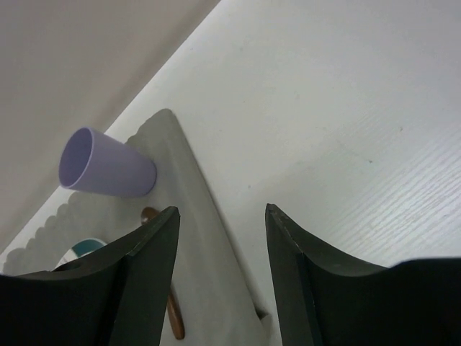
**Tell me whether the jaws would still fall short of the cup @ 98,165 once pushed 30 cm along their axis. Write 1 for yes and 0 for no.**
0

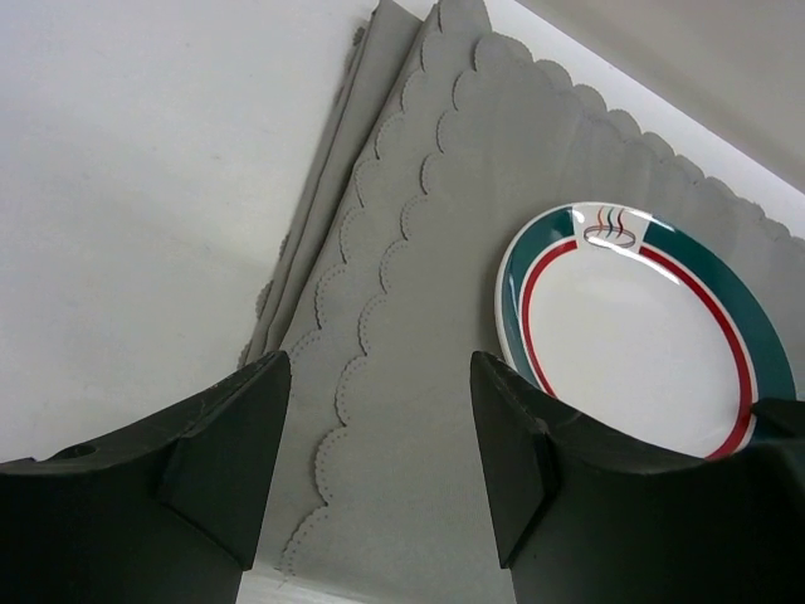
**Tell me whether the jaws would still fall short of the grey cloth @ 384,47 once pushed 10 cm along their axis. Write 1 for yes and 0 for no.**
1

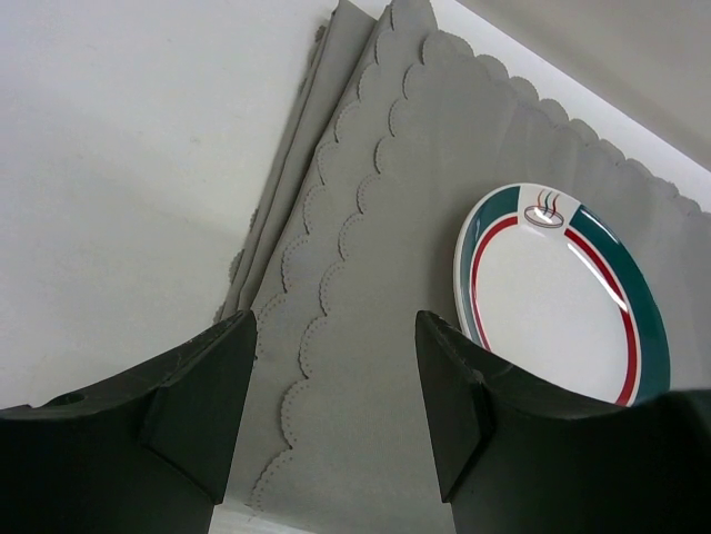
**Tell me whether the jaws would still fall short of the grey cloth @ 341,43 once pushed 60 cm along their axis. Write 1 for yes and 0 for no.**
0

